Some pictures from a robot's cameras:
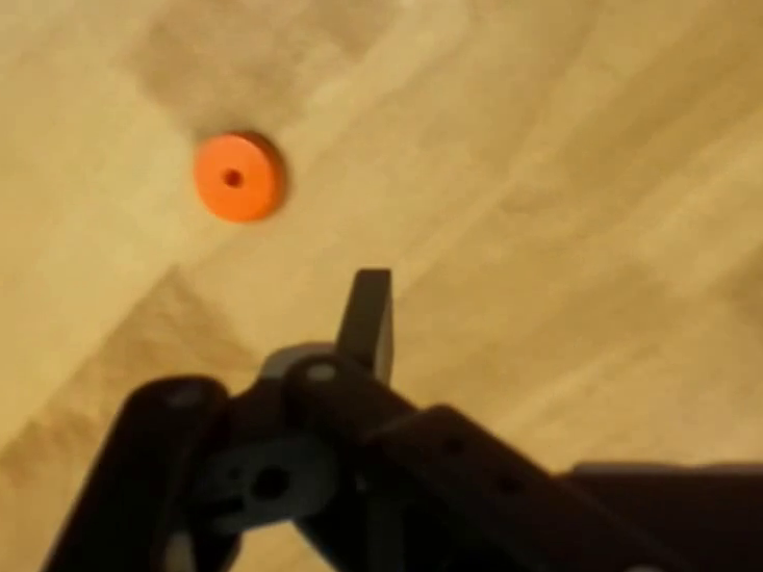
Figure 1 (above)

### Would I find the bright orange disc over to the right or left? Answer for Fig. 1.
Left.

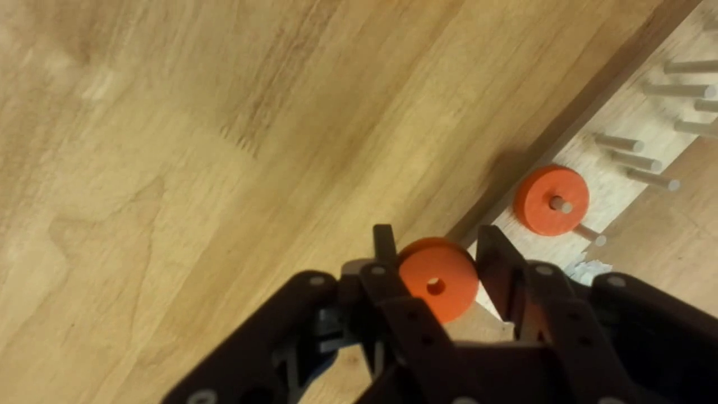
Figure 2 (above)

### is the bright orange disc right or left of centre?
Right.

